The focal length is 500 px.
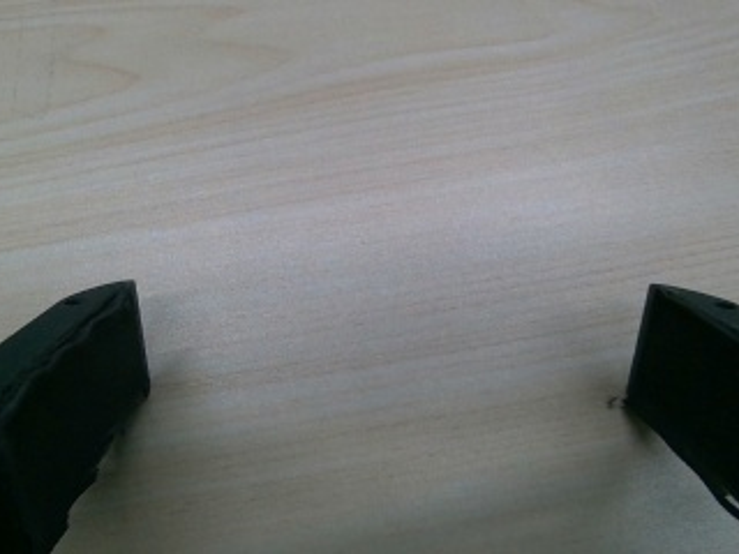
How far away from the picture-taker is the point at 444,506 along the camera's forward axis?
9.9cm

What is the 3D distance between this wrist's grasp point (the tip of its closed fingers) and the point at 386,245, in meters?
0.018

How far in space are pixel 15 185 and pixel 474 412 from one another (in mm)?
128

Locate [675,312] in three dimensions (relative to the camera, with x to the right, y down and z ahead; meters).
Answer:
(0.048, 0.006, 0.081)

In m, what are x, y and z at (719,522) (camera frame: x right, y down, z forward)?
(0.062, 0.044, 0.092)

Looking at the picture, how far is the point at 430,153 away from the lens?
13.7cm

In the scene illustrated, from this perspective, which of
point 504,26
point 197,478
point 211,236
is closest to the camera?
point 197,478

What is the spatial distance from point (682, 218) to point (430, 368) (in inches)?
3.08

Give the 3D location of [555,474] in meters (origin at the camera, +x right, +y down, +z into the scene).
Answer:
(0.038, 0.040, 0.103)

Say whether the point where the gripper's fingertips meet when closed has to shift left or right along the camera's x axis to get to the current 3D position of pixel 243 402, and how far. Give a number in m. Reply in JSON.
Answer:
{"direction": "left", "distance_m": 0.030}

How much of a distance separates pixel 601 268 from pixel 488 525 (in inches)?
2.57

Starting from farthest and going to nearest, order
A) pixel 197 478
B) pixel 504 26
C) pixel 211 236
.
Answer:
pixel 504 26 > pixel 211 236 > pixel 197 478

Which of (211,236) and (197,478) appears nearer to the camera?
(197,478)

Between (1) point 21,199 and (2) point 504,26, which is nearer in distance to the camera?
(1) point 21,199

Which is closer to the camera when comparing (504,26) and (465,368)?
(465,368)

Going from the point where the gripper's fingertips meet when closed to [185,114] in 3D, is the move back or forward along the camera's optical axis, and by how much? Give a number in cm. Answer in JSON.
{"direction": "forward", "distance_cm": 2.4}

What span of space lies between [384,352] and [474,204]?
4.6cm

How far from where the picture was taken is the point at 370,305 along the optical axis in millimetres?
117

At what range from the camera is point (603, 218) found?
13.1 cm

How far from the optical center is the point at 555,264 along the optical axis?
0.124 meters

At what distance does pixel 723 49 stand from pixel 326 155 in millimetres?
129

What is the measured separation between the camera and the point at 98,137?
134 mm

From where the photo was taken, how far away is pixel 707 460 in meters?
0.077

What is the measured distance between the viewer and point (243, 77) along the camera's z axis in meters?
0.145

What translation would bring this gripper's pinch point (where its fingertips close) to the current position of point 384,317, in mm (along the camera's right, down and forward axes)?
(0, 2, 2)

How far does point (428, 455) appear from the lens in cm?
10.3
